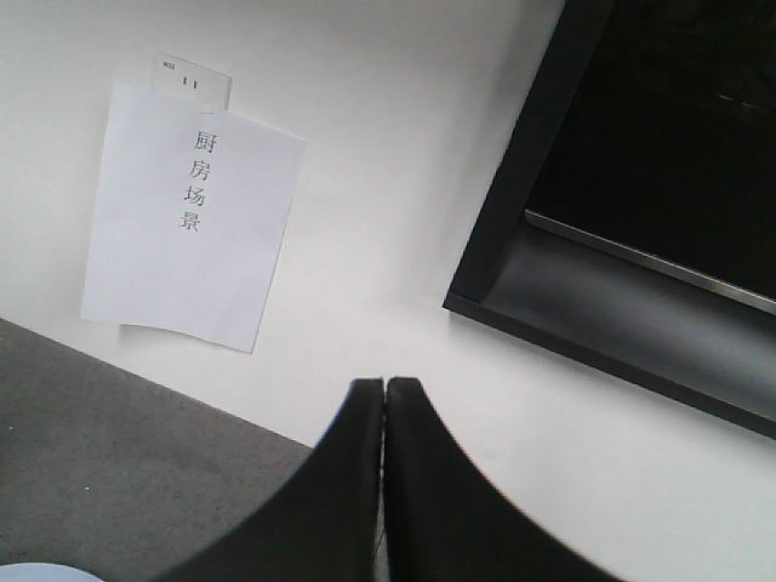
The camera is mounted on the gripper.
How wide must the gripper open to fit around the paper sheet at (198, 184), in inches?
around 8.1 inches
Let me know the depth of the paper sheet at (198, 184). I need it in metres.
around 0.687 metres
